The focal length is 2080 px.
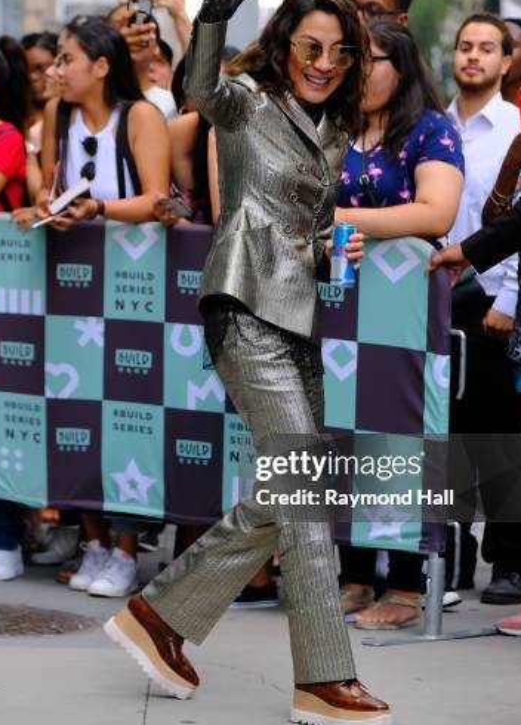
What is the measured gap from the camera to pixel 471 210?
8193 millimetres

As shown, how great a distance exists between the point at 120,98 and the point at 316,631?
3085 mm

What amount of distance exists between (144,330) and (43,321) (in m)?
0.47

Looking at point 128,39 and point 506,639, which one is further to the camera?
point 128,39

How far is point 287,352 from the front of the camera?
592 cm

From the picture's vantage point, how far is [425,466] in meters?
7.17

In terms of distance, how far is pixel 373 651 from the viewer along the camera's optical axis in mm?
6990

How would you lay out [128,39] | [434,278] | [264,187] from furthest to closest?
[128,39] > [434,278] > [264,187]

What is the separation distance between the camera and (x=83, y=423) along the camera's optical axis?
795cm

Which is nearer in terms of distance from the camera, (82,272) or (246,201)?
(246,201)

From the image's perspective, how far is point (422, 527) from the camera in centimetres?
718

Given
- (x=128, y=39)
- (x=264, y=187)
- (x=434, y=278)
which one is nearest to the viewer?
(x=264, y=187)

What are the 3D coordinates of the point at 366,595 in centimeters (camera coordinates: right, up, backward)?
(39, -86, -772)

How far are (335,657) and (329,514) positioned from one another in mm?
415

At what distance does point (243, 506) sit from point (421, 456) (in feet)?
4.62

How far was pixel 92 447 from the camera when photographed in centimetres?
795

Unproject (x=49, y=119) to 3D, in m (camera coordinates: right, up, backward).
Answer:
(-0.84, 0.98, -8.34)

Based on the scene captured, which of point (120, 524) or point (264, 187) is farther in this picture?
point (120, 524)

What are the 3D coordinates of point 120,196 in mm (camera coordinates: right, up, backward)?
(-539, 642, -8028)

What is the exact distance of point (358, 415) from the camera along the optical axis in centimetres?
730

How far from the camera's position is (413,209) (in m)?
7.18

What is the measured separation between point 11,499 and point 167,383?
88 centimetres

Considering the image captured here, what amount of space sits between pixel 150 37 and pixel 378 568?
2.62 metres
